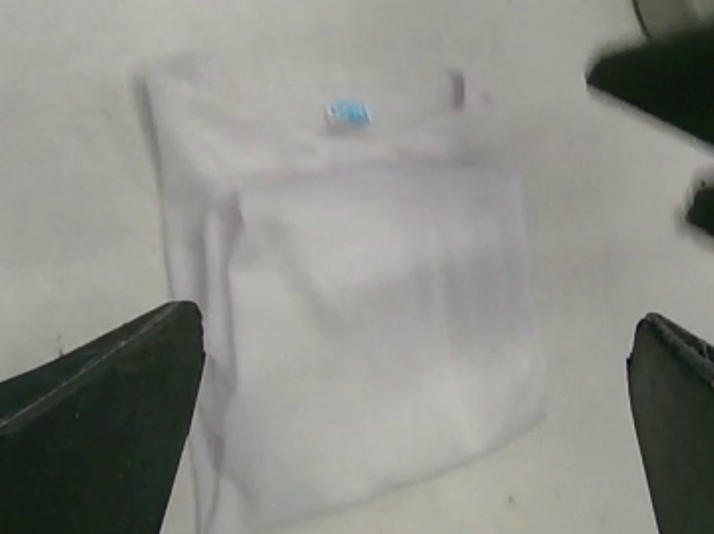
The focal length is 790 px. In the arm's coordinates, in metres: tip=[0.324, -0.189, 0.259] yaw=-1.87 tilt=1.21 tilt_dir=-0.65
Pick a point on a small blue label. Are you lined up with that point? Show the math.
Small blue label: pixel (344, 112)
Spot straight below the gripper: (42, 354)
Offset right in the picture: about 0.147 m
Offset up in the picture: about 0.143 m
Picture right, in the arm's axes = (cos(yaw), sin(yaw)) = (cos(-1.87), sin(-1.87)) = (-0.295, -0.956)
Picture up, in the arm's axes = (-sin(yaw), cos(yaw)) = (0.956, -0.295)
Move = offset right * picture right + offset up * picture up = 0.147 * (-0.295, -0.956) + 0.143 * (0.956, -0.295) = (0.093, -0.183) m
New position = tip + move = (0.324, -0.189) + (0.093, -0.183) = (0.417, -0.372) m
Distance to move = sqrt(0.093^2 + (-0.183)^2) = 0.205 m
Lined up (within 0.02 m)? 0.205 >= 0.02, so no
